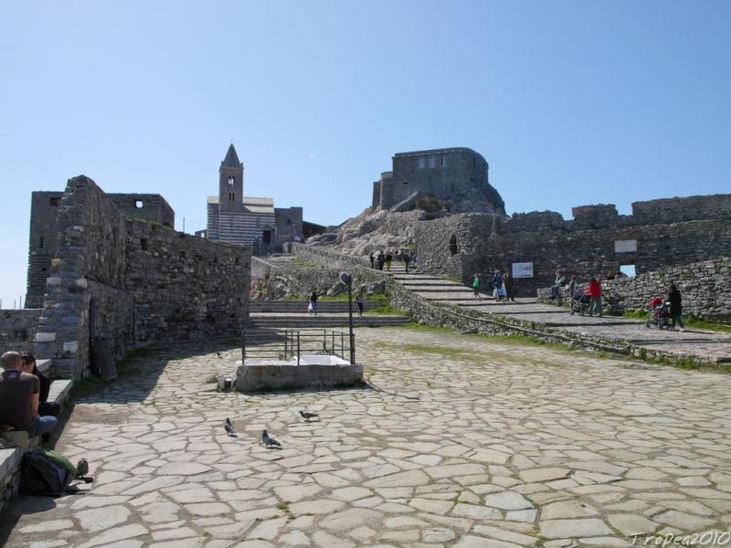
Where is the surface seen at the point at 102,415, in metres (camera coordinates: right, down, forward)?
(-3.59, 1.93, 7.53)

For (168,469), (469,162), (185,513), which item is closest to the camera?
(185,513)

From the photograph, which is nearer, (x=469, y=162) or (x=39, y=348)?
(x=39, y=348)

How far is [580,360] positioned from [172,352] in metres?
10.3

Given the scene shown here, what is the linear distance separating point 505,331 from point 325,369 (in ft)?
33.0

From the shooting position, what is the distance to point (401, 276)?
30.5 meters

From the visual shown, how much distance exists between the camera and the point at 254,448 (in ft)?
19.4

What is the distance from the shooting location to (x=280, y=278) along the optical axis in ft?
122

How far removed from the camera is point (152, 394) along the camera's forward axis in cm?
901

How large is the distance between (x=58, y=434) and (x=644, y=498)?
620 centimetres

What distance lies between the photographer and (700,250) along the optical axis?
24625mm

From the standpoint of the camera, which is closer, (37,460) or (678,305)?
(37,460)

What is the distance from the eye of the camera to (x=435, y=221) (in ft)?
109

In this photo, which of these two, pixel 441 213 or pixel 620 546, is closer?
pixel 620 546

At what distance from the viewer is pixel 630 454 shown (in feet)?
18.0

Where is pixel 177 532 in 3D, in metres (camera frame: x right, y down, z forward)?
(-1.33, 1.82, 3.89)

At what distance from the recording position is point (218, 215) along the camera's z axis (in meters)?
59.7

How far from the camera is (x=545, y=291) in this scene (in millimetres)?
24328

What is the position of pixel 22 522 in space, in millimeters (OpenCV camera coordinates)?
(-2575, 1869, 4133)

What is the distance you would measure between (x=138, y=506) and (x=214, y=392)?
15.7 feet

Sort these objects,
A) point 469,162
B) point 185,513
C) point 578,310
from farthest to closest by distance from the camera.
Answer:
point 469,162
point 578,310
point 185,513

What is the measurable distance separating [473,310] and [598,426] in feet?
45.7

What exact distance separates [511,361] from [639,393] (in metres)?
4.03
